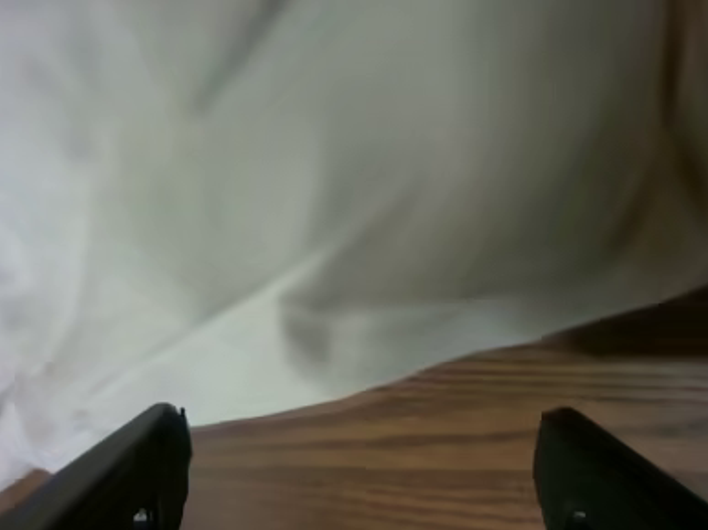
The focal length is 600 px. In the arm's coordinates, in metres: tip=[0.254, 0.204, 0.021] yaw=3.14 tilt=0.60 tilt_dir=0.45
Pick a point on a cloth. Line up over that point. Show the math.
Cloth: pixel (238, 150)
Where the gripper would land: (450, 306)
Gap right in the image ≈ -0.053 m
Gap up in the image ≈ 0.017 m
Image right, in the arm's axes = (cos(yaw), sin(yaw)) = (cos(3.14), sin(3.14)) = (-1.000, 0.002)
Image up, in the arm's axes = (-sin(yaw), cos(yaw)) = (-0.002, -1.000)
Move = gap right · image right + gap up · image up = -0.053 · (-1.000, 0.002) + 0.017 · (-0.002, -1.000) = (0.053, -0.017) m
Goal = tip + move = (0.254, 0.204) + (0.053, -0.017) = (0.307, 0.187) m
Distance to move = √(0.053² + (-0.017)²) = 0.056 m
Lined up already (within 0.02 m)? 0.056 ≥ 0.02, so no
